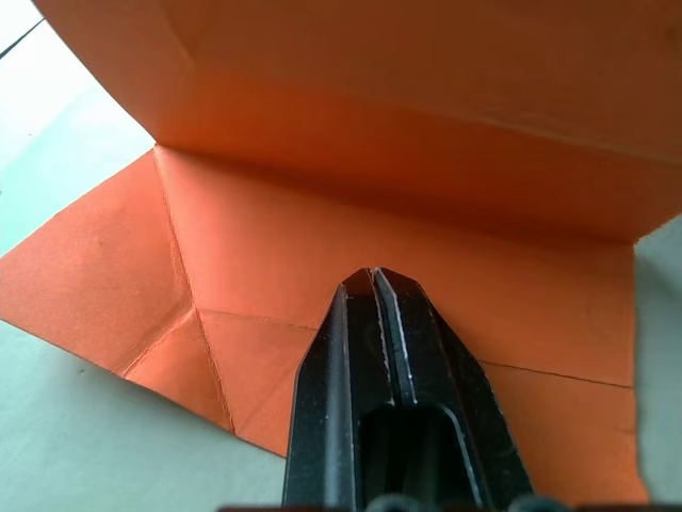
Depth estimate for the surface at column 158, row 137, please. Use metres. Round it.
0.12m.
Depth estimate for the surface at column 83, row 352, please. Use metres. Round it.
0.09m.
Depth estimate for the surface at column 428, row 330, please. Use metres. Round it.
0.07m.
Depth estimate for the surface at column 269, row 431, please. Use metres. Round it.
0.08m.
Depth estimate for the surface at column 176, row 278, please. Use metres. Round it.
0.10m.
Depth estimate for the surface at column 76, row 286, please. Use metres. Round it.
0.10m.
